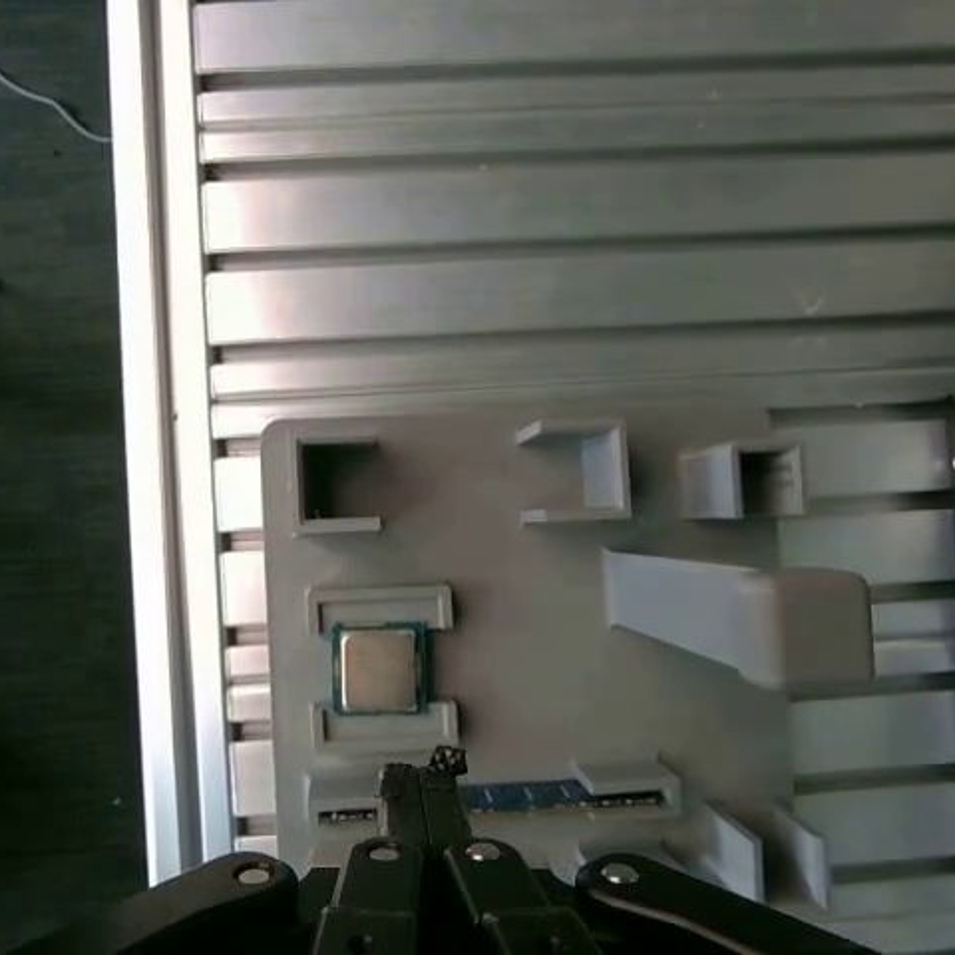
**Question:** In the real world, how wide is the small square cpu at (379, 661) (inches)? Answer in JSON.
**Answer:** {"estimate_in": 1.5}

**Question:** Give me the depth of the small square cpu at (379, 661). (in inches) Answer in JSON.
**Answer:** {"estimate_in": 12.4}

